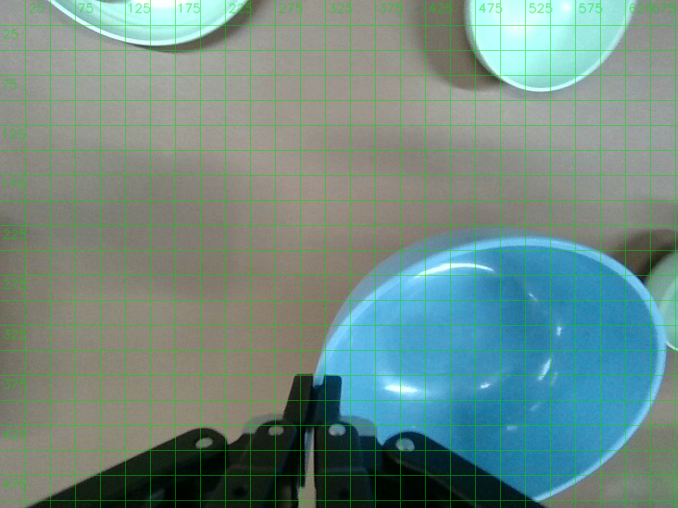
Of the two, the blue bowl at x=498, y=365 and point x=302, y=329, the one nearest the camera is the blue bowl at x=498, y=365.
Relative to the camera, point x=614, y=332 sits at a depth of 0.165 m.
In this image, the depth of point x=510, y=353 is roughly 0.203 m.
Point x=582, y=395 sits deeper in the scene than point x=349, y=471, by 0.090 m.
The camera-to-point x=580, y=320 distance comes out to 0.178 m.
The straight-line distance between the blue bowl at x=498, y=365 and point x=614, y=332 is 0.057 m.
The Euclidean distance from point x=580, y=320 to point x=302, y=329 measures 0.321 m.
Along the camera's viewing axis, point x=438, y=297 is 0.195 m out.
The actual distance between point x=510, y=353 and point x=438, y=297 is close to 0.048 m.
